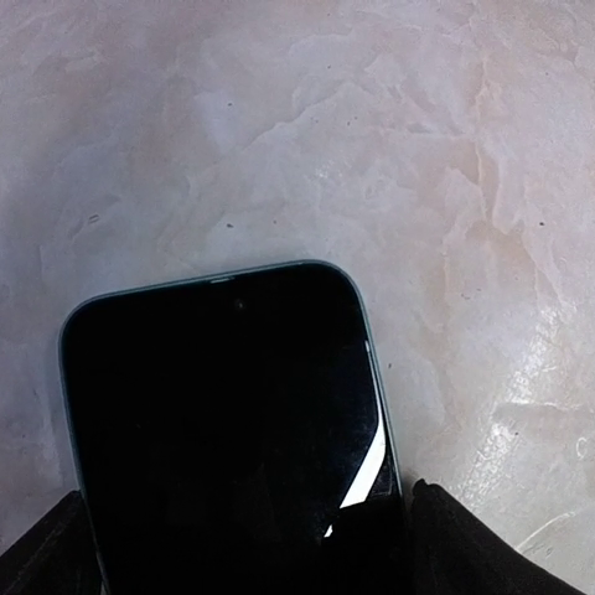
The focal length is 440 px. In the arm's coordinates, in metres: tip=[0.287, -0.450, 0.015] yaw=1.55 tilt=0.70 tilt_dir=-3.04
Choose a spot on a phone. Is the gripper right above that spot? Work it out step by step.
Phone: pixel (227, 405)
Where the gripper would land: (254, 514)
Offset right in the image ≈ -0.006 m
Offset up in the image ≈ 0.026 m
Image right, in the arm's axes = (cos(yaw), sin(yaw)) = (cos(1.55), sin(1.55)) = (0.021, 1.000)
Image up, in the arm's axes = (-sin(yaw), cos(yaw)) = (-1.000, 0.021)
Move = offset right * image right + offset up * image up = -0.006 * (0.021, 1.000) + 0.026 * (-1.000, 0.021) = (-0.026, -0.005) m
Goal = tip + move = (0.287, -0.450) + (-0.026, -0.005) = (0.261, -0.455) m
Length of the move = sqrt((-0.026)^2 + (-0.005)^2) = 0.026 m
Lined up (within 0.02 m)? 0.026 >= 0.02, so no
